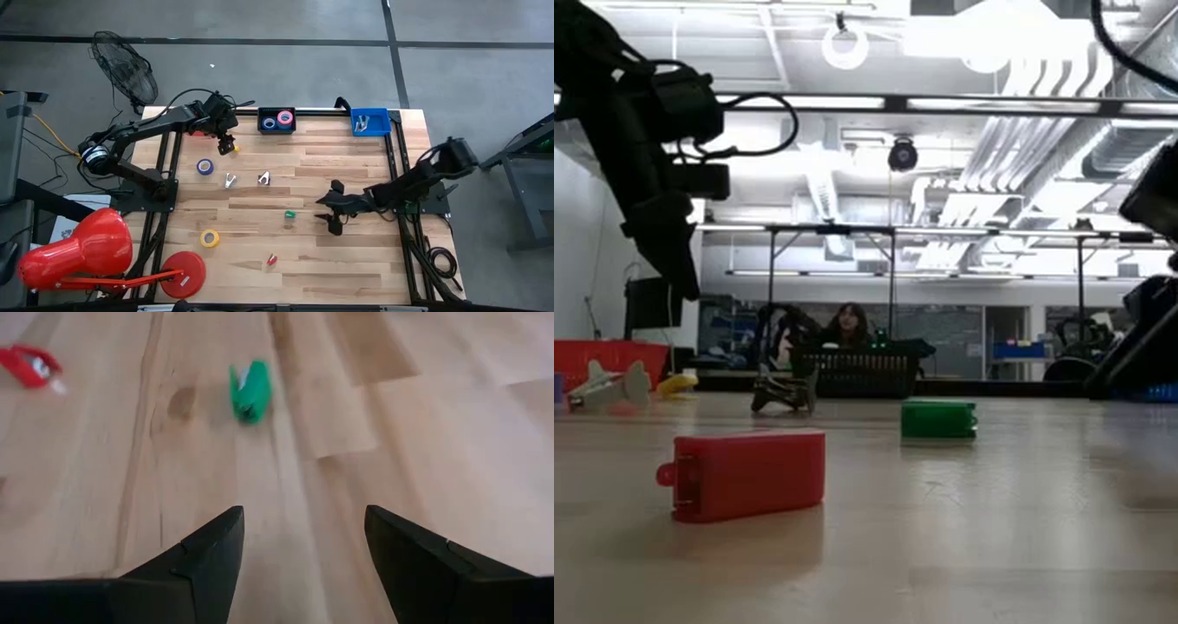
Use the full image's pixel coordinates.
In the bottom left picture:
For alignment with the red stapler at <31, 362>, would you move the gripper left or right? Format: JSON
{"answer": "left"}
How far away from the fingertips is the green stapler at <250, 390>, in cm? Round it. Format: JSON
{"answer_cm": 9}
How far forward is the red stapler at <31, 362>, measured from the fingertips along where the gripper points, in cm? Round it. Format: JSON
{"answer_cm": 12}
